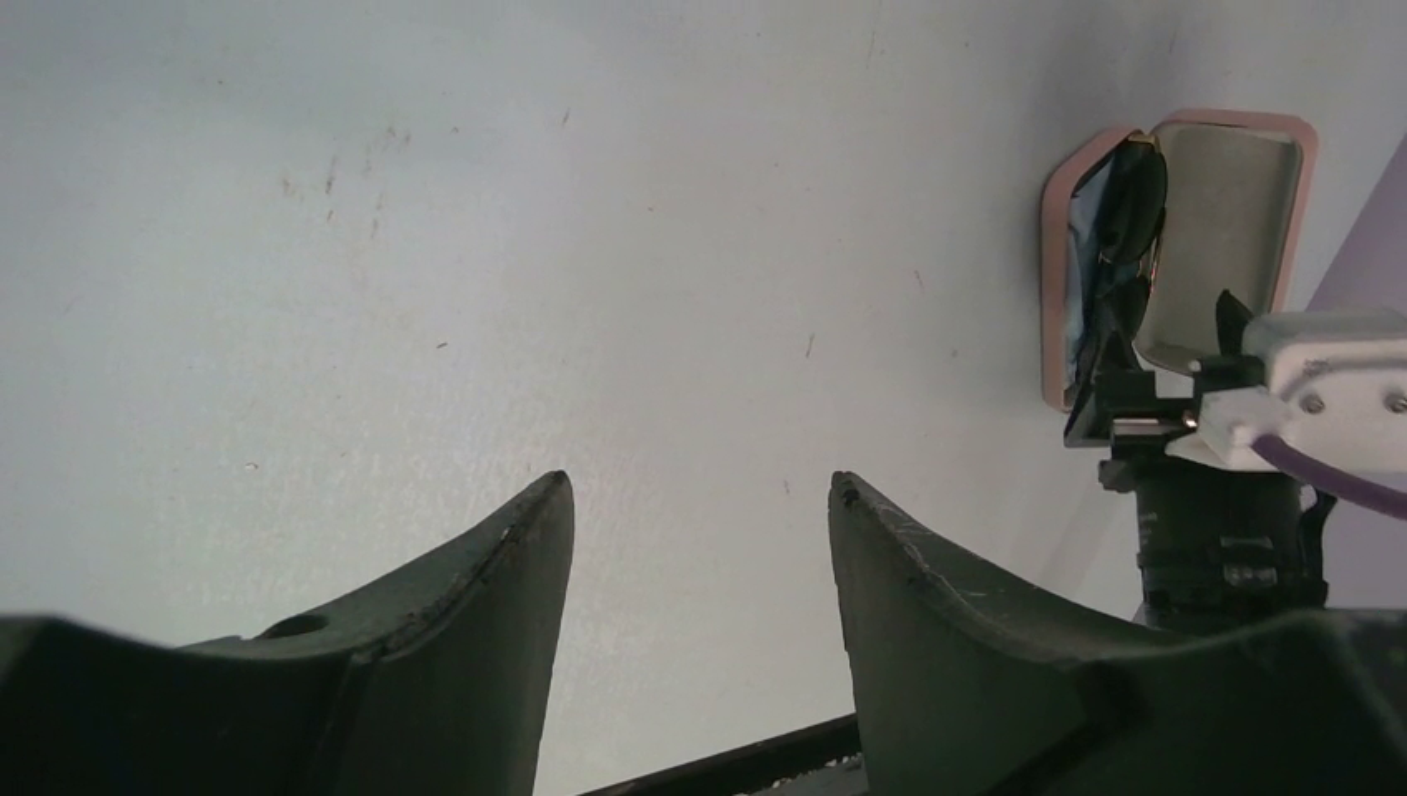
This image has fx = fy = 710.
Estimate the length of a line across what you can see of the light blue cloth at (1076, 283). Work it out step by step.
Actual size ~ 10.5 cm
Edges: (1065, 361), (1092, 176)
Size in pixels = sqrt((1092 - 1065)**2 + (361 - 176)**2) = 187 px
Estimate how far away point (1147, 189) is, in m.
0.358
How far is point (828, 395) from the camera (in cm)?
32.4
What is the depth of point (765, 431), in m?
0.311
